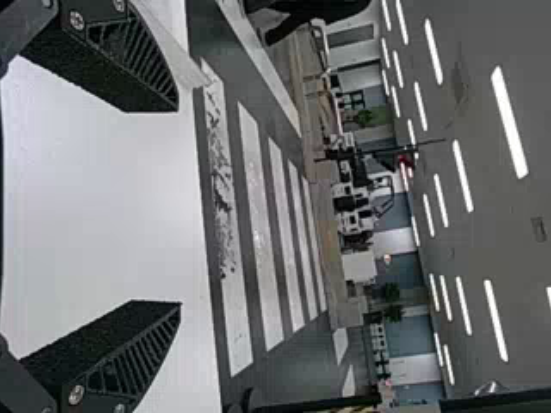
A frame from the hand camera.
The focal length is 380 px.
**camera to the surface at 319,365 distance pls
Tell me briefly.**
I'd estimate 4.85m.

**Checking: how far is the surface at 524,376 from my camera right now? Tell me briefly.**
Around 4.70m.

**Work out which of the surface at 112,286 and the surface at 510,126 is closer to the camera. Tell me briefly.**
The surface at 112,286, by the look of it.

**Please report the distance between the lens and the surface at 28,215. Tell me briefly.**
It's about 0.36m away.

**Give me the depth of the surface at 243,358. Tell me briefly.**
Maybe 2.63m.

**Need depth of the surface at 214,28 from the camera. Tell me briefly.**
Approximately 3.28m.

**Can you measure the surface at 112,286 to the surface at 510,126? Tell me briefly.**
Looks like 4.42m.

